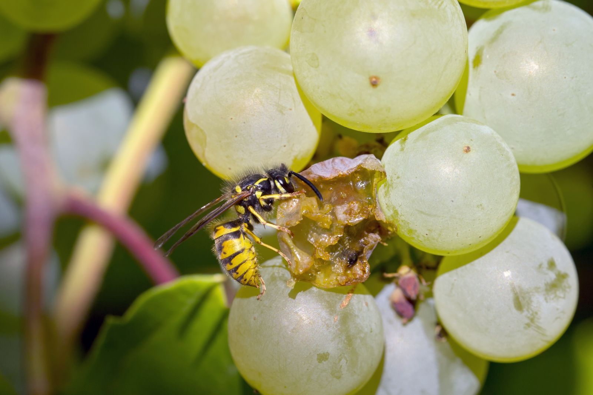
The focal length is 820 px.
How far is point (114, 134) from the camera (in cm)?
11.5
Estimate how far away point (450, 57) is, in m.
0.072
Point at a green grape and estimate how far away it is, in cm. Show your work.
Pixel: (509, 293)
Edges: (447, 332), (569, 255)
Apparent size = sqrt((569 - 447)**2 + (332 - 255)**2) = 144 px
True size ~ 1.4 cm
Distance from the camera = focal length * true size / apparent size = 820 * 1.4 / 144 = 8.0 cm
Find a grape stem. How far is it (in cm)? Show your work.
Pixel: (118, 196)
Edges: (59, 338), (178, 56)
Apparent size = sqrt((178 - 59)**2 + (338 - 56)**2) = 306 px
True size ~ 4.1 cm
Distance from the camera = focal length * true size / apparent size = 820 * 4.1 / 306 = 11.0 cm
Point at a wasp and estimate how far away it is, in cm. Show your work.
Pixel: (241, 227)
Edges: (168, 255), (291, 171)
Apparent size = sqrt((291 - 168)**2 + (255 - 171)**2) = 149 px
True size ~ 1.5 cm
Distance from the camera = focal length * true size / apparent size = 820 * 1.5 / 149 = 8.3 cm
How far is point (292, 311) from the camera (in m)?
0.075
